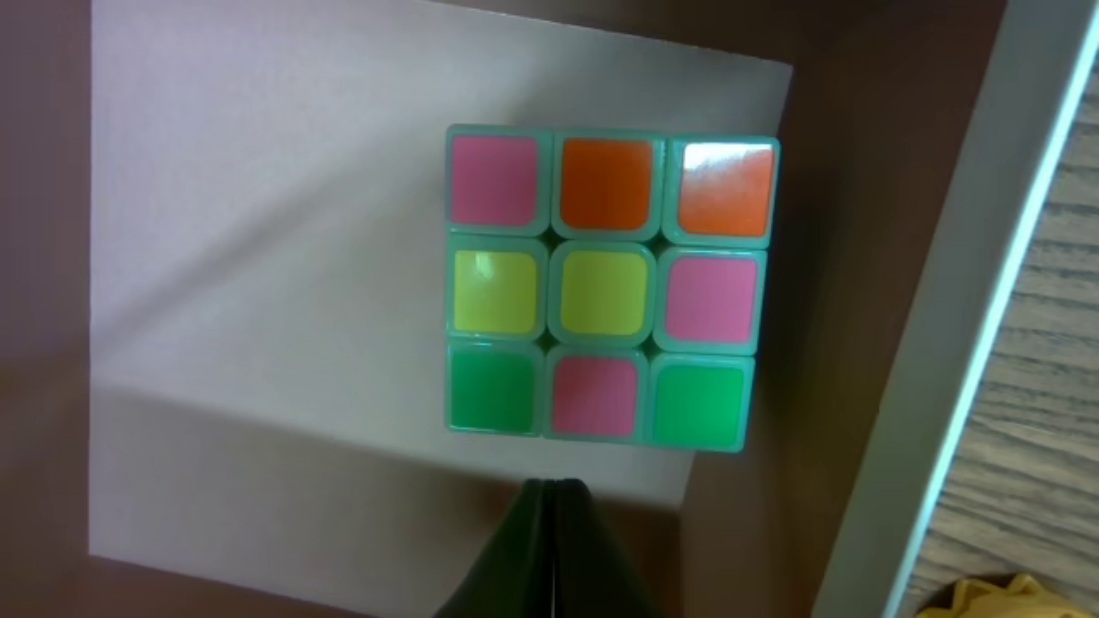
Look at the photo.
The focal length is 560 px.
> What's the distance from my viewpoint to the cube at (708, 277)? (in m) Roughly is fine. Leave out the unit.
0.09
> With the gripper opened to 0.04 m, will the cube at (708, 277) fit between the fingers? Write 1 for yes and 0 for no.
1
